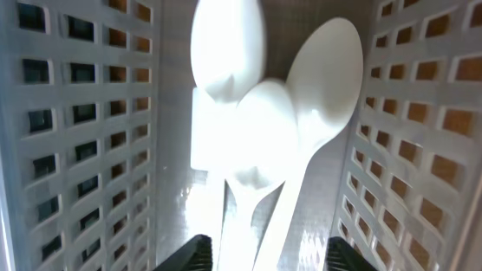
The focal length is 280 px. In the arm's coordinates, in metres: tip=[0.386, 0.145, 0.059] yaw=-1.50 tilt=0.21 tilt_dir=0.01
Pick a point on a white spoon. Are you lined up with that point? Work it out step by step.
White spoon: pixel (229, 41)
Going straight down, the gripper lands at: (266, 198)
Error right in the picture: about -0.019 m
Error up in the picture: about 0.078 m
Picture right, in the arm's axes = (cos(yaw), sin(yaw)) = (cos(-1.50), sin(-1.50)) = (0.071, -0.997)
Picture up, in the arm's axes = (-sin(yaw), cos(yaw)) = (0.997, 0.071)
Move = error right * picture right + error up * picture up = -0.019 * (0.071, -0.997) + 0.078 * (0.997, 0.071) = (0.076, 0.024) m
Goal = tip + move = (0.386, 0.145) + (0.076, 0.024) = (0.462, 0.169) m
Length of the move = sqrt(0.076^2 + 0.024^2) = 0.080 m
Lined up (within 0.02 m)? 0.080 >= 0.02, so no
